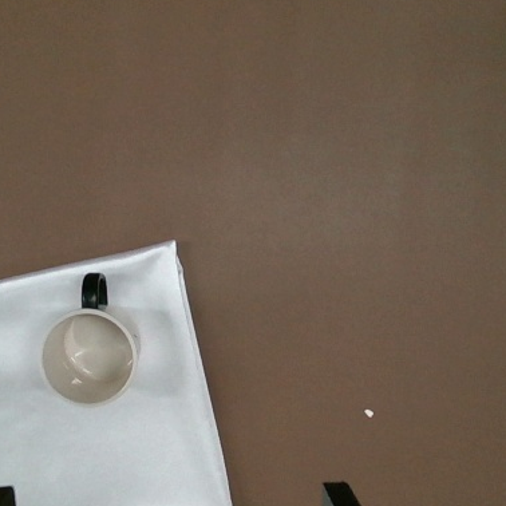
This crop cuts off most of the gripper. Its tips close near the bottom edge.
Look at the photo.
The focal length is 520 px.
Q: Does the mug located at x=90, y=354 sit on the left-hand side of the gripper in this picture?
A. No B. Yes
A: B
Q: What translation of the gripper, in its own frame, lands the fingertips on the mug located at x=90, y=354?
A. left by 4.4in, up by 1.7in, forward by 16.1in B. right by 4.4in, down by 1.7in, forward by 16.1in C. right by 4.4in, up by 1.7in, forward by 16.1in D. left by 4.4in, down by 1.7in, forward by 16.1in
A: D
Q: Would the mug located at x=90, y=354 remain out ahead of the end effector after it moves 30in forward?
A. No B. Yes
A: A
